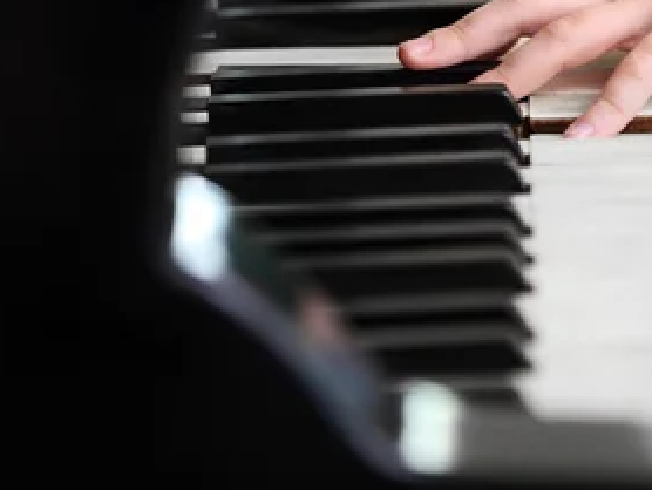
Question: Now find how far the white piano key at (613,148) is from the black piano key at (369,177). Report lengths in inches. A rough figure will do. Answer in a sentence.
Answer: The estimated distance from the white piano key at (613,148) to the black piano key at (369,177) is 3 inches.

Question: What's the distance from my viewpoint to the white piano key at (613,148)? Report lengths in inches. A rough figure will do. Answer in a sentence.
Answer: In camera coordinates, the white piano key at (613,148) has a depth of 35 inches.

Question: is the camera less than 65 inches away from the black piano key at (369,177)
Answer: Yes.

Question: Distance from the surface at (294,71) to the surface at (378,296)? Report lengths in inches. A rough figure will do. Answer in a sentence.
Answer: In the real scene, the surface at (378,296) and the surface at (294,71) are separated by 5 inches, point to point.

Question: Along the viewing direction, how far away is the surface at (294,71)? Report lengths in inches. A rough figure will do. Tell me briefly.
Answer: The surface at (294,71) is at a depth of 36 inches.

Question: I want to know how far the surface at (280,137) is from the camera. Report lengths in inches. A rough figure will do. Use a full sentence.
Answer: The distance between the camera and the surface at (280,137) comes out to 35 inches.

